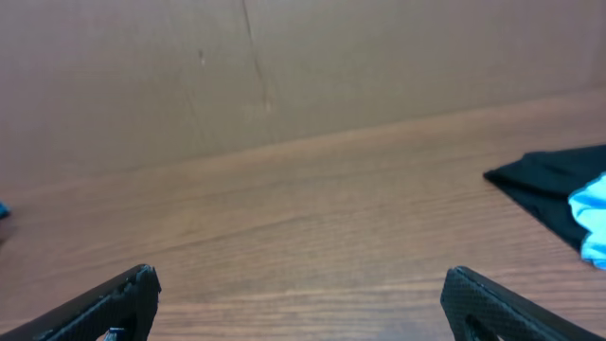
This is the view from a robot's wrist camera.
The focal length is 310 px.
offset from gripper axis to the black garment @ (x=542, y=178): 28.3 cm to the right; 8.7 cm down
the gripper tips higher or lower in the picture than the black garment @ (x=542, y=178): lower
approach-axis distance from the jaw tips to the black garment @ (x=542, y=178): 25.2 cm
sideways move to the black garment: 28.3 cm to the right
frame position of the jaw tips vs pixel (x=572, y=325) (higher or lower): higher
